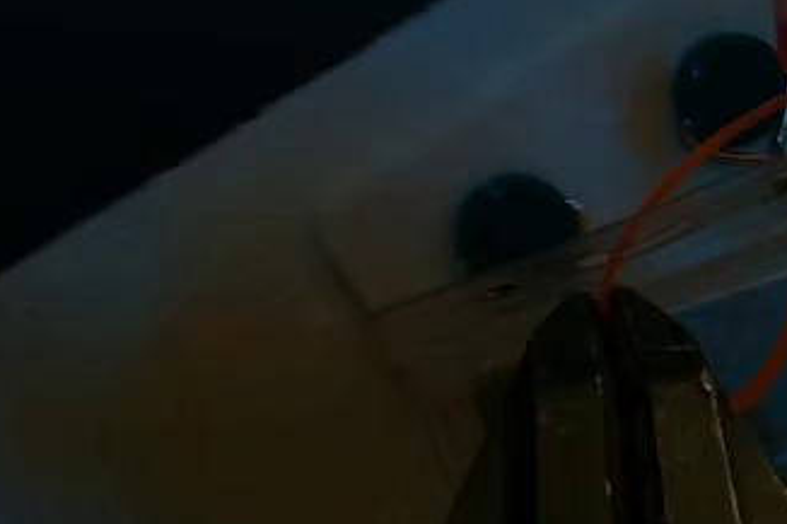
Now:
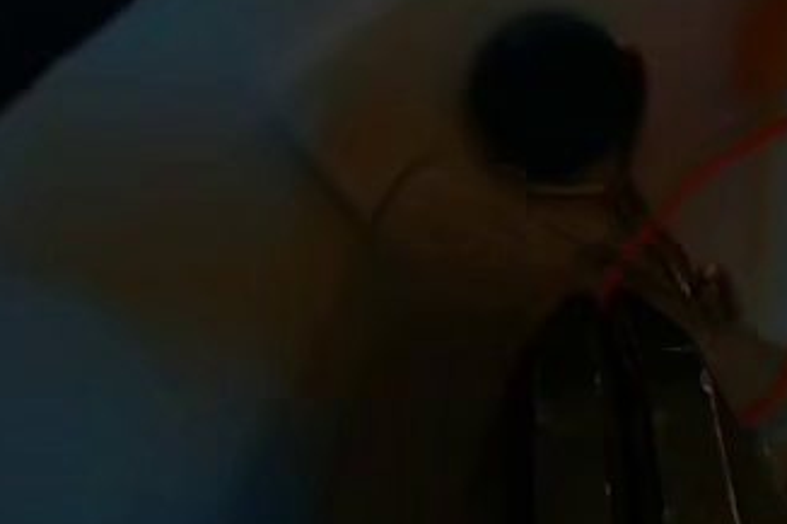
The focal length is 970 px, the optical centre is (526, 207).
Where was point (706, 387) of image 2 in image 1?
on the gripper
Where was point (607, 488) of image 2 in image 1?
on the gripper
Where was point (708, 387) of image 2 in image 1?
on the gripper
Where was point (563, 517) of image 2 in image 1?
on the gripper
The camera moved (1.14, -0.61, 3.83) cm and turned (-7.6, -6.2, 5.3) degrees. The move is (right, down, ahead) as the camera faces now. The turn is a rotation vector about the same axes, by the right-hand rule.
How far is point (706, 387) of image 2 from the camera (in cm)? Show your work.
Match in image 1: it moves with the camera, so can't triangulate
Depth ≈ 8.7 cm
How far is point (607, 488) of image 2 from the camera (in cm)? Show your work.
Match in image 1: it moves with the camera, so can't triangulate
Depth ≈ 7.7 cm
